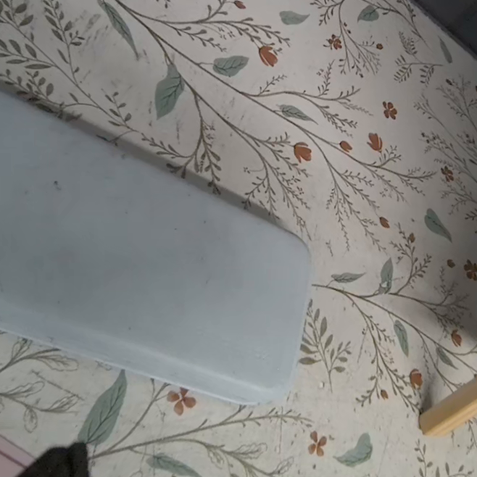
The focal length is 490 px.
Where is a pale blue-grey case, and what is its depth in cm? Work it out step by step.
Pixel: (83, 240)
Opposite edges: (46, 344), (112, 135)
Span in the image = √((112 - 46)² + (344 - 135)²) = 219 px
Actual span ≈ 9.6 cm
Depth = focal length × actual span / span in the image = 490 × 9.6 / 219 = 21.5 cm
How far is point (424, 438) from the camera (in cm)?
31.9
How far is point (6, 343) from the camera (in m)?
0.217
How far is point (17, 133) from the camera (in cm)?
22.1
